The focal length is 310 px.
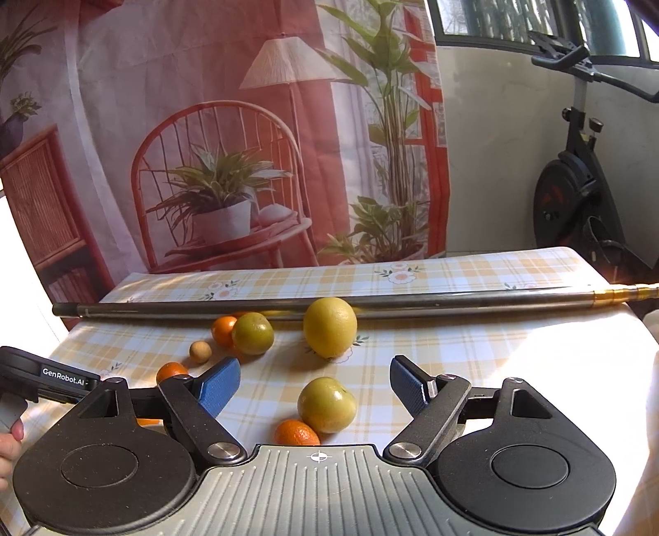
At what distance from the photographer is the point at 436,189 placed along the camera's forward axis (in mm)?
880

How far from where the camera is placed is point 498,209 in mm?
1181

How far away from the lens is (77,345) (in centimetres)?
40.5

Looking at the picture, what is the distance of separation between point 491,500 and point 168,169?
0.720 metres

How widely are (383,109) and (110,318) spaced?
805mm

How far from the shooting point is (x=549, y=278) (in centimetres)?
34.9

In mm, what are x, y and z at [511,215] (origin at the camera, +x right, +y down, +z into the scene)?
(896, -337, 1174)

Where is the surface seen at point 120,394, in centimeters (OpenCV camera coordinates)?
(-5.5, 3.0, 7.0)

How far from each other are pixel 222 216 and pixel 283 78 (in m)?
0.358

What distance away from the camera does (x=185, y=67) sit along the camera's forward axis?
1.608ft

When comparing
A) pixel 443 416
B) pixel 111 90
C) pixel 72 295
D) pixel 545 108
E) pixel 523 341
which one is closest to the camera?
pixel 443 416

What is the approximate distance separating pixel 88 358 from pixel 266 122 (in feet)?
1.962

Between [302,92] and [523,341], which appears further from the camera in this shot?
[302,92]

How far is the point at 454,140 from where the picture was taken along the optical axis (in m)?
1.091

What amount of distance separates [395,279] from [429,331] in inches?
4.79

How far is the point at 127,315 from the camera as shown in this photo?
0.436m

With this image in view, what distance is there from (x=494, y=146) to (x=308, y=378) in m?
1.294

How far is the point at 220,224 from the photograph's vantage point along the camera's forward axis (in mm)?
692

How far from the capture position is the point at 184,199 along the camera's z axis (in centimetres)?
63.3

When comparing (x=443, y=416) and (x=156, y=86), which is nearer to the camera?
(x=443, y=416)

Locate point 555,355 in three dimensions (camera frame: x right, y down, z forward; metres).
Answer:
(0.249, 0.069, 0.243)

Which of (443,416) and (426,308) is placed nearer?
(443,416)

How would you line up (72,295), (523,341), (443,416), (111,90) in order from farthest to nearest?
(72,295) > (111,90) > (523,341) > (443,416)
